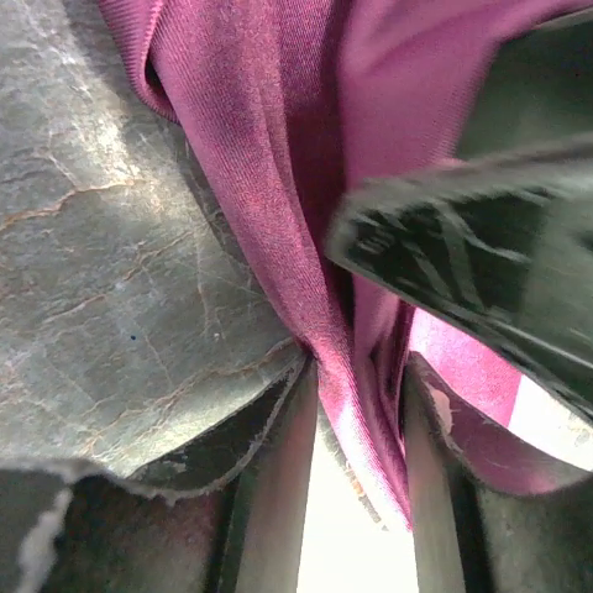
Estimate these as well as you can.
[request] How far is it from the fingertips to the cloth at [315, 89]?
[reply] 7 cm
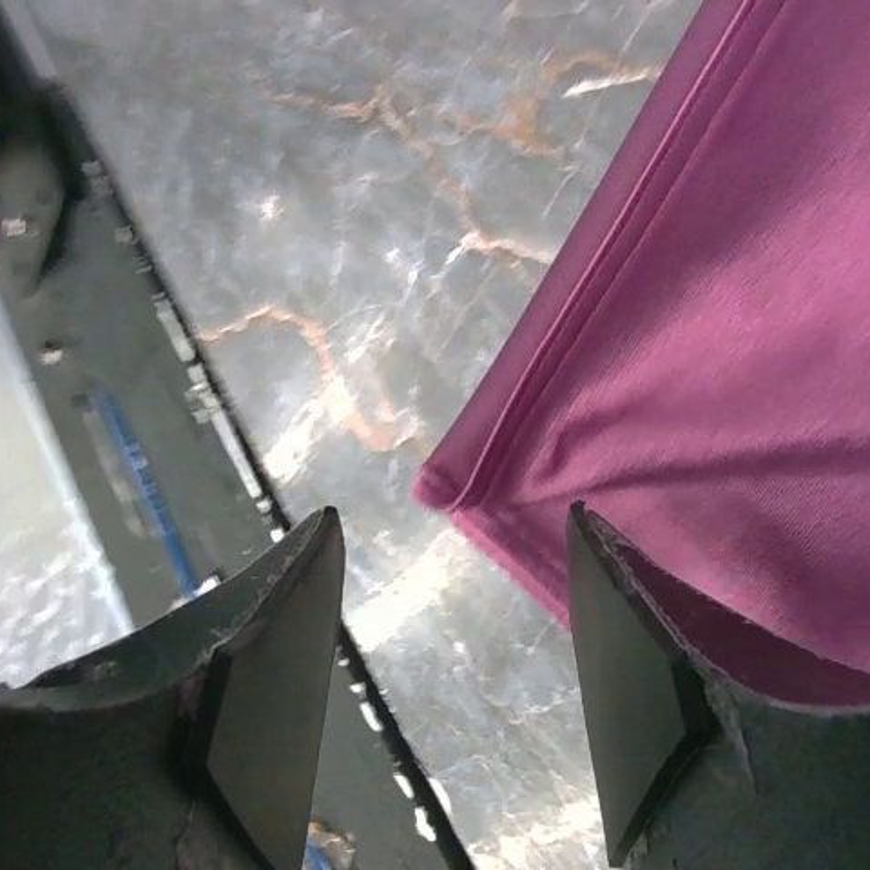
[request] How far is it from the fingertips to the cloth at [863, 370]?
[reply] 8 cm
